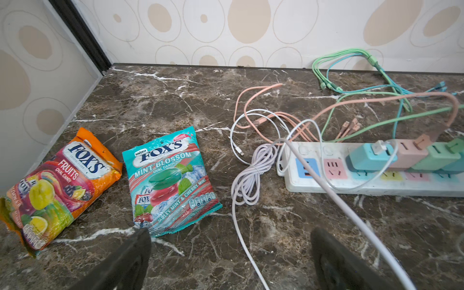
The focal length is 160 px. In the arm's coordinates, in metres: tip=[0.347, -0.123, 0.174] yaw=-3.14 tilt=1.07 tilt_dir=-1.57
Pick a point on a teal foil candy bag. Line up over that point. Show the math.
Teal foil candy bag: pixel (173, 196)
Where the gripper would land: (227, 255)
Error right in the image ≈ -0.080 m
Error up in the image ≈ 0.067 m
Image right, in the arm's axes = (cos(yaw), sin(yaw)) = (cos(-3.14), sin(-3.14)) = (-1.000, -0.002)
Image up, in the arm's axes = (-sin(yaw), cos(yaw)) = (0.002, -1.000)
Move = error right × image right + error up × image up = -0.080 × (-1.000, -0.002) + 0.067 × (0.002, -1.000) = (0.080, -0.067) m
Target = tip + move = (0.347, -0.123) + (0.080, -0.067) = (0.427, -0.190) m
Length of the move = √(0.080² + (-0.067)²) = 0.104 m
Lined up to begin with (within 0.02 m)? 0.104 ≥ 0.02, so no
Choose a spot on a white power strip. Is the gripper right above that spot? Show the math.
White power strip: pixel (402, 183)
Where the gripper would land: (227, 255)
Error right in the image ≈ 0.266 m
Error up in the image ≈ 0.082 m
Image right, in the arm's axes = (cos(yaw), sin(yaw)) = (cos(-3.14), sin(-3.14)) = (-1.000, -0.002)
Image up, in the arm's axes = (-sin(yaw), cos(yaw)) = (0.002, -1.000)
Move = error right × image right + error up × image up = 0.266 × (-1.000, -0.002) + 0.082 × (0.002, -1.000) = (-0.266, -0.083) m
Target = tip + move = (0.347, -0.123) + (-0.266, -0.083) = (0.081, -0.206) m
Length of the move = √((-0.266)² + (-0.083)²) = 0.279 m
Lined up (within 0.02 m)? 0.279 ≥ 0.02, so no
